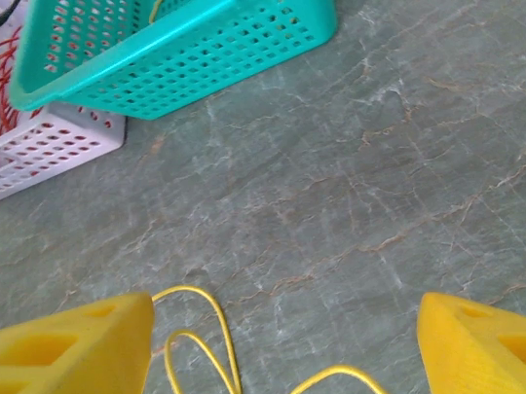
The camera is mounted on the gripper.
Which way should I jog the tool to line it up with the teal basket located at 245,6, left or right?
Left.
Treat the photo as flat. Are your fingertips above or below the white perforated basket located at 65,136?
Below.
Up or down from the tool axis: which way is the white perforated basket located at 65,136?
Down.
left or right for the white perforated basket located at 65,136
Left.
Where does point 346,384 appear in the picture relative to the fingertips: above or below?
Below.
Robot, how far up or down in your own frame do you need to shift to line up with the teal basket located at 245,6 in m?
Up: 0.061 m.
